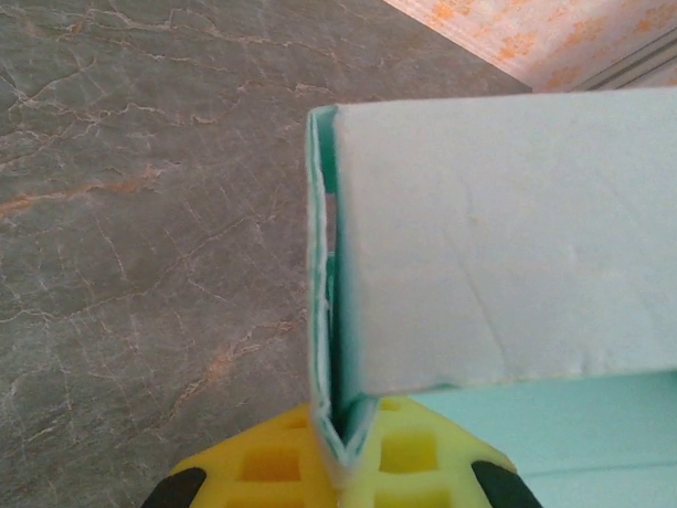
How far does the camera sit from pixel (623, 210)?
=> 56 mm, roughly.
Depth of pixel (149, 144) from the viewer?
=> Somewhere near 226 mm.
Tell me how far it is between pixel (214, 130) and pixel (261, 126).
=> I get 35 mm.
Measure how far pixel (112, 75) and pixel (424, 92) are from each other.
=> approx 304 mm
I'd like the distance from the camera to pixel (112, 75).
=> Its depth is about 225 mm.
